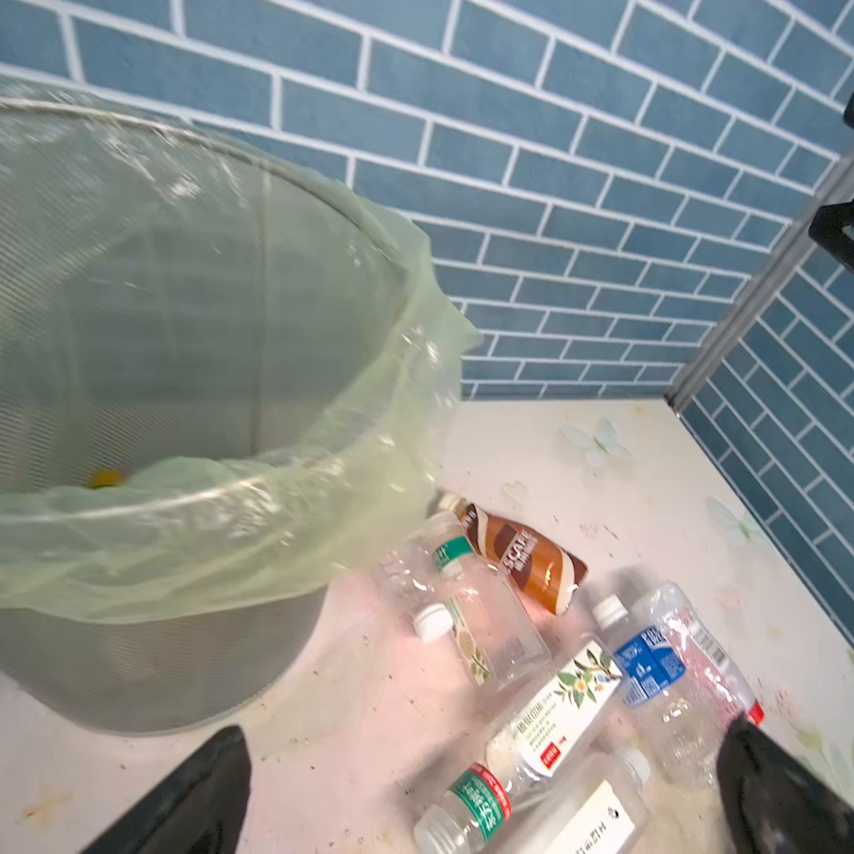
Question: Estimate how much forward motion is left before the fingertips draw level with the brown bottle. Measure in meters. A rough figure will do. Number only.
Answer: 0.31

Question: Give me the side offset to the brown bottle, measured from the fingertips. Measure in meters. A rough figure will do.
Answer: 0.07 right

